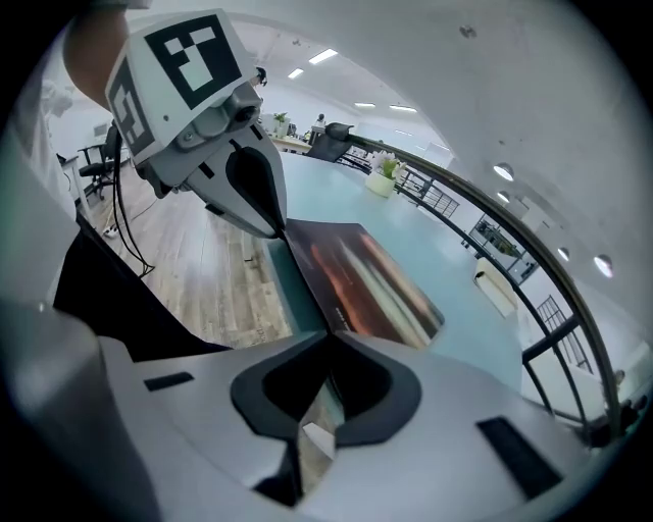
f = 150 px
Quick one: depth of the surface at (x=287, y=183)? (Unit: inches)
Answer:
14.4 in or so.
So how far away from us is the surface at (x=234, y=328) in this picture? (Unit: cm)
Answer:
Estimated at 69.2 cm.
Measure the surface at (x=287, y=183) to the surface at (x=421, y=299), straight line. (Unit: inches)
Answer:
Around 15.4 in.
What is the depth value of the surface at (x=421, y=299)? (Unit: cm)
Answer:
Maybe 20.5 cm.
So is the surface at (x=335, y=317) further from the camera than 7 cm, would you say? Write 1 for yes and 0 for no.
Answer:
1
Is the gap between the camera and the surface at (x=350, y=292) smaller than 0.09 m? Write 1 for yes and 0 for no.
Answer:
0
